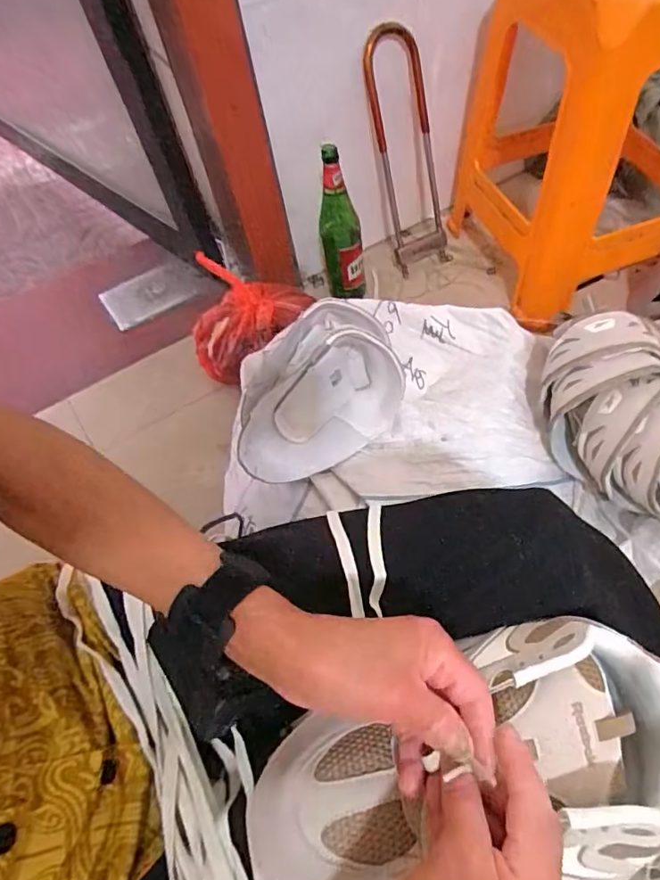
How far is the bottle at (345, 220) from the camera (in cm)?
89.1
